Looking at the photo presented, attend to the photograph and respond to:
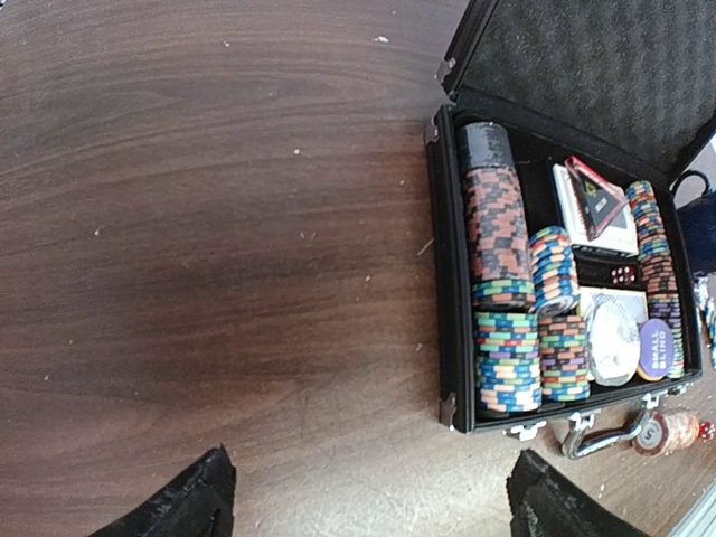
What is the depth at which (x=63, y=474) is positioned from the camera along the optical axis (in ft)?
0.453

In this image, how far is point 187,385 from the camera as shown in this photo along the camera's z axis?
174 mm

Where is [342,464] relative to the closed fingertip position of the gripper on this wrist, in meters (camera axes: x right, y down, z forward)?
(-0.015, 0.048, 0.095)

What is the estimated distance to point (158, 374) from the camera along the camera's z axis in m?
0.170

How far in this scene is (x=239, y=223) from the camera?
20.2cm

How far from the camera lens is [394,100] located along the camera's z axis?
25.7 centimetres

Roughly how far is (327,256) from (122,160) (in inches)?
5.55

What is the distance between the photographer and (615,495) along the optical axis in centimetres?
24.0

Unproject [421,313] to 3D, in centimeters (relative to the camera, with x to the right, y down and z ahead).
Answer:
(3.2, 2.0, 22.2)

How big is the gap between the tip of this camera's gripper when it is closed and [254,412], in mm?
107

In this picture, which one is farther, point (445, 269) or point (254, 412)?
point (445, 269)

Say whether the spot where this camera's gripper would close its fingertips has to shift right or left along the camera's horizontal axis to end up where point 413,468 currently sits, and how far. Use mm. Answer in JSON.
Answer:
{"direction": "right", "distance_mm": 25}

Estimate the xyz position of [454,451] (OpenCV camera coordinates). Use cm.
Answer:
(5.3, 10.4, 20.8)

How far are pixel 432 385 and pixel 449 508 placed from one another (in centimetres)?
8.0

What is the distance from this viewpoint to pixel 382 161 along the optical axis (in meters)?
0.240

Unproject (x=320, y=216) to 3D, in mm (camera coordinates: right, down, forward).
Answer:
(-28, -37, 218)

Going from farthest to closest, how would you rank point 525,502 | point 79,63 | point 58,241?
point 79,63 > point 58,241 > point 525,502

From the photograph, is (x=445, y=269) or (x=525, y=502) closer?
(x=525, y=502)

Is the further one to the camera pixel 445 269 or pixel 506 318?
pixel 445 269

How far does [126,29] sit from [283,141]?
0.562ft

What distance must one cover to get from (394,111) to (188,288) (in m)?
0.184

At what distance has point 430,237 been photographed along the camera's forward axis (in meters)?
0.237

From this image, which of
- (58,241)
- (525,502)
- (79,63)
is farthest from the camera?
(79,63)

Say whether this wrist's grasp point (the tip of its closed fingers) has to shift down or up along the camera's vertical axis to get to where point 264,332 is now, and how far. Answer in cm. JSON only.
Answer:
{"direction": "up", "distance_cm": 2.5}

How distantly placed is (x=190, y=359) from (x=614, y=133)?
366 millimetres

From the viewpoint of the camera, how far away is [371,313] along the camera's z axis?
213 millimetres

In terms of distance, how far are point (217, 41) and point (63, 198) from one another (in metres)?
0.155
